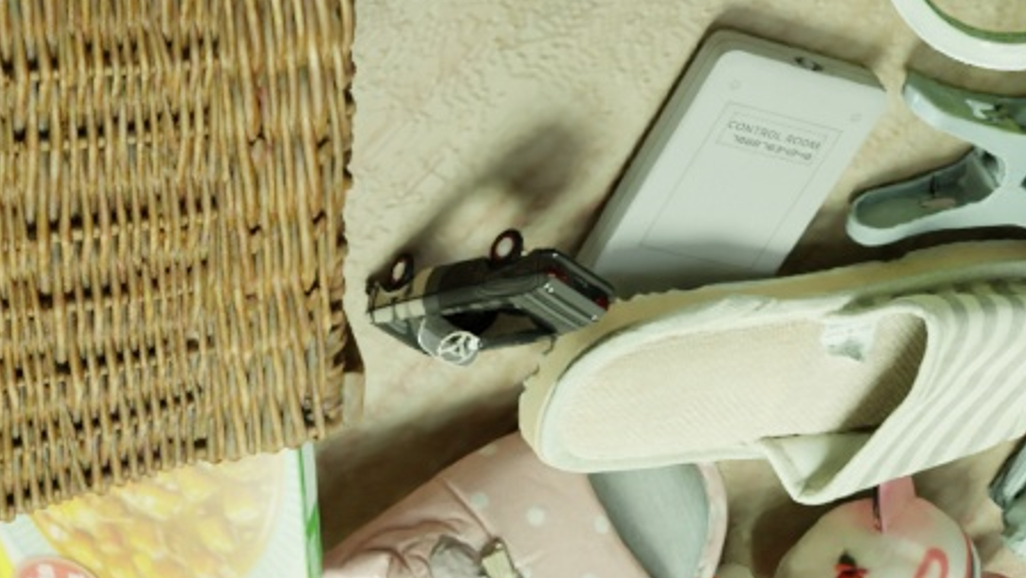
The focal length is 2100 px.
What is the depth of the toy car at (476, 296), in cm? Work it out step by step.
Edge pixels: (372, 324), (593, 272)
Actual span ~ 8.1 cm
Span in pixels = sqrt((593 - 372)**2 + (324 - 272)**2) = 227 px
Distance from the camera = focal length * actual span / span in pixels = 2100 * 8.1 / 227 = 74.9 cm
